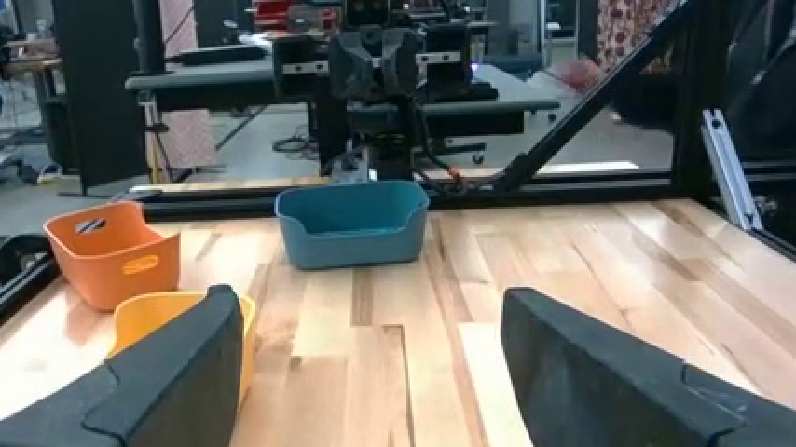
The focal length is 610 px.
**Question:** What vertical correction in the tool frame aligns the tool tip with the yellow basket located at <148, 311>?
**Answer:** Down 166mm

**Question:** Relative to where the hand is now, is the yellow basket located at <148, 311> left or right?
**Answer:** Left

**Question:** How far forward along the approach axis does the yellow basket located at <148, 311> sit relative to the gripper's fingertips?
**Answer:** 290mm

